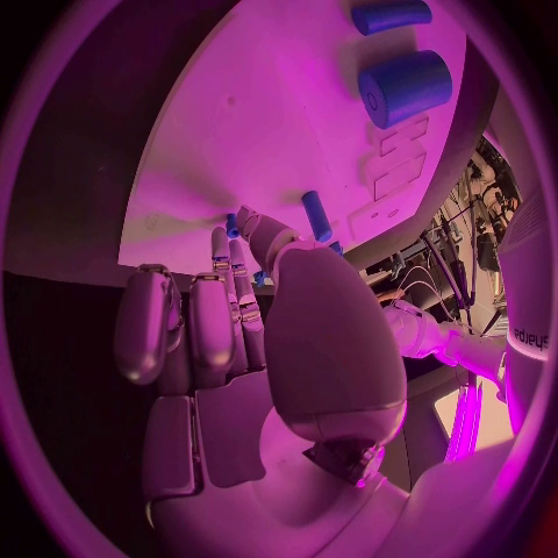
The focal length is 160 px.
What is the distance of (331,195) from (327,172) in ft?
0.115

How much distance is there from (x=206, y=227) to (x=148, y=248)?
0.076 meters

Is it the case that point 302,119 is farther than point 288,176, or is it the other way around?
point 288,176

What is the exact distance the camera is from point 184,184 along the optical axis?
99mm

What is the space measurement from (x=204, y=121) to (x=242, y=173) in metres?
0.045

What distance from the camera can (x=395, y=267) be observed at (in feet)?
3.984

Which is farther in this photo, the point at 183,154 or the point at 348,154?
the point at 348,154

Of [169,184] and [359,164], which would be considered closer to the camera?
[169,184]

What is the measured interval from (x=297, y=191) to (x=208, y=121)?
0.095m

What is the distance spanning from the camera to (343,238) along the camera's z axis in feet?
0.884

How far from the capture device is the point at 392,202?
0.193 meters

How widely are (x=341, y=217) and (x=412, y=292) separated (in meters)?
1.658

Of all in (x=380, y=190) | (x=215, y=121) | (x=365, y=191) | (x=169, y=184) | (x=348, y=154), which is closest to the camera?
(x=215, y=121)

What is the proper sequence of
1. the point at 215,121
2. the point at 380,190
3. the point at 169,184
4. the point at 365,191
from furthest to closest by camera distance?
the point at 365,191 → the point at 380,190 → the point at 169,184 → the point at 215,121

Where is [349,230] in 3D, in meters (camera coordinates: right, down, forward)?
(0.129, -0.065, 0.248)

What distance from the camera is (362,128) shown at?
92 mm

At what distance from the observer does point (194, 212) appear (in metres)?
0.125

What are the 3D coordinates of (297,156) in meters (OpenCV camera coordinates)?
(0.018, -0.077, 0.109)

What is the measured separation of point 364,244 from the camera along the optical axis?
0.350 meters

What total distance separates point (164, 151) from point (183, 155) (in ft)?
0.042

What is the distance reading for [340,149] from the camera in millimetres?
110

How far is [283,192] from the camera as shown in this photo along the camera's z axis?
0.139 meters

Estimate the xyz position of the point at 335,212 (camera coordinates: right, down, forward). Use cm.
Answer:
(8.1, -7.0, 19.1)
